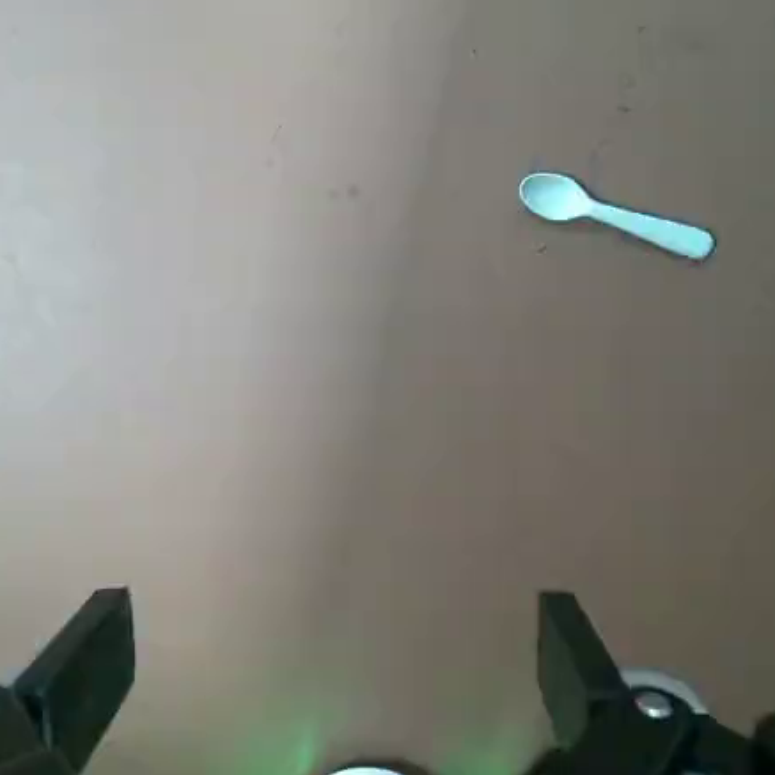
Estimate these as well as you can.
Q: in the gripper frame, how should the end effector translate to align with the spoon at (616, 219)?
Right 7.4 inches; up 4.6 inches
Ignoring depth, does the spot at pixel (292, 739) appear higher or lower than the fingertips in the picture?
Lower
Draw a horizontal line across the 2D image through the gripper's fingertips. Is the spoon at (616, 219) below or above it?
Above
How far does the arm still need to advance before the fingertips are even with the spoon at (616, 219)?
Approximately 15.2 inches
